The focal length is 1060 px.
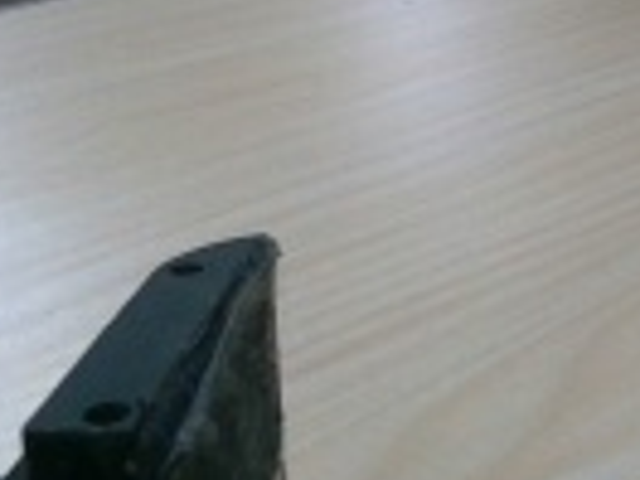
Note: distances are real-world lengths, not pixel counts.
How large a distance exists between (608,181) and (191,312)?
0.20 meters

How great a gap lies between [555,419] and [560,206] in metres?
0.08

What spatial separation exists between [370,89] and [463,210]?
0.09m

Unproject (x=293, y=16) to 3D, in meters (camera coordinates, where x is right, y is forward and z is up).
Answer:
(-0.009, 0.411, 0.086)

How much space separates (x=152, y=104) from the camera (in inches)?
13.83

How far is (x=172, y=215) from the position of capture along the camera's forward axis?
0.924 ft

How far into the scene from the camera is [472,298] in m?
0.23

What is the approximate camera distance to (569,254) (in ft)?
0.79

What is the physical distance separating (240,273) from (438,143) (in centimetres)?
21.2

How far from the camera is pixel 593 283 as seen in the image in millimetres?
230

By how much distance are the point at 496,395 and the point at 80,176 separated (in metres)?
0.15

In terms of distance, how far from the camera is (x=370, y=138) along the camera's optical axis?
30.8cm

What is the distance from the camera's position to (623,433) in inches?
7.38

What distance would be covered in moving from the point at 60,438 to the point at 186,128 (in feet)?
0.86

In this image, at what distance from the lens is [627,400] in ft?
0.64

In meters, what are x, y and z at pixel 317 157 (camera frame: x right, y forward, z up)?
(0.000, 0.302, 0.023)

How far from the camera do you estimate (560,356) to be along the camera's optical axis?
0.687 feet

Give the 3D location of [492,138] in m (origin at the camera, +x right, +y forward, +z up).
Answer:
(0.050, 0.299, 0.029)
